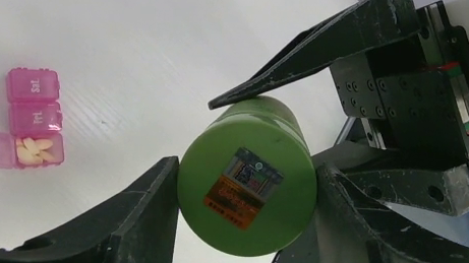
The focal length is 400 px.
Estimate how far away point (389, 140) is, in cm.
22.5
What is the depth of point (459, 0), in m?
0.155
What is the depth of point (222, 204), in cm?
13.8
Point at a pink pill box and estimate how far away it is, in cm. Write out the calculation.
Position in the image: (28, 84)
Edges: (32, 69), (33, 101)
Size in the image = √((33 - 32)² + (101 - 69)²) = 32 px
Actual size ≈ 2.9 cm
Depth = focal length × actual size / size in the image = 400 × 2.9 / 32 = 36.2 cm
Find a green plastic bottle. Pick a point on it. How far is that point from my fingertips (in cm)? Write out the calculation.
Where the fingertips would meet: pixel (245, 171), depth ≈ 14.9 cm
Green plastic bottle: pixel (245, 181), depth ≈ 13.6 cm
Forward = object depth - fingertip depth = 13.6 - 14.9 = -1.3 cm
Right of the fingertips ≈ 0.0 cm
Down from the fingertips ≈ 0.2 cm
Total distance = √(forward² + right² + down²) = √((-1.3)² + 0.0² + 0.2²) = 1.3 cm
